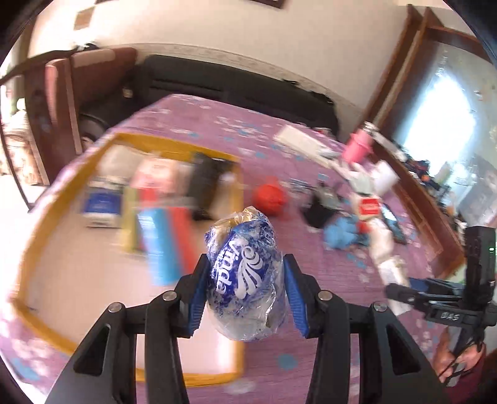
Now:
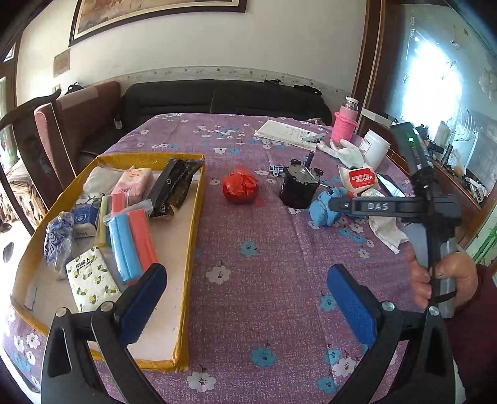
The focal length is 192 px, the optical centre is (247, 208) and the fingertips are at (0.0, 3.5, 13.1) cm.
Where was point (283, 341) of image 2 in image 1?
[303, 348]
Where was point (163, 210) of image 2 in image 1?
[202, 213]
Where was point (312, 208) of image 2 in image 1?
[329, 231]
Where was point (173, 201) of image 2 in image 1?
[206, 203]
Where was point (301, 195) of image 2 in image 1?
[322, 217]
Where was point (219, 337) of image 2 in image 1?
[253, 346]
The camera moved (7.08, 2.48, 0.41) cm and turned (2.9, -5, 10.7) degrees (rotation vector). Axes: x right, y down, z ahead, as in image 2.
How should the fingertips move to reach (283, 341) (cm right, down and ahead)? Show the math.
Match in image 1: (303, 348)
Lens distortion: too large to triangulate
Depth ≈ 14.9 cm
Right of the camera ≈ 3.4 cm
Down from the camera ≈ 12.7 cm
Offset = (right, down, depth) - fingertips = (3.4, 12.7, 14.9) - (0.0, 3.5, 13.1) = (3.4, 9.2, 1.8) cm
Between the fingers? no
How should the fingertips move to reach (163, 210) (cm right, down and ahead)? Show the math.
Match in image 1: (202, 213)
Lens distortion: too large to triangulate
Depth ≈ 23.2 cm
Right of the camera ≈ -10.9 cm
Down from the camera ≈ 0.2 cm
Offset = (right, down, depth) - fingertips = (-10.9, 0.2, 23.2) - (0.0, 3.5, 13.1) = (-10.9, -3.3, 10.1) cm
Between the fingers? no
